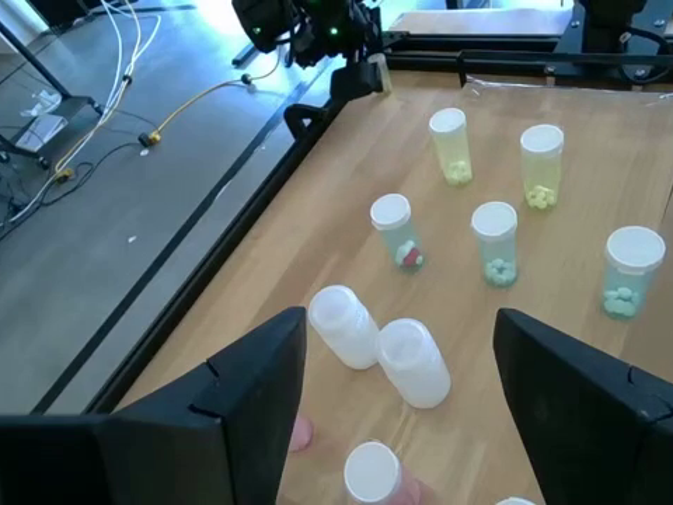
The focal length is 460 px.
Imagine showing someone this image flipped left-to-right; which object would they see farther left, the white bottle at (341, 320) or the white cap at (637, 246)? the white cap
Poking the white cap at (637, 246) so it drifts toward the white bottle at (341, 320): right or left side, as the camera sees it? right
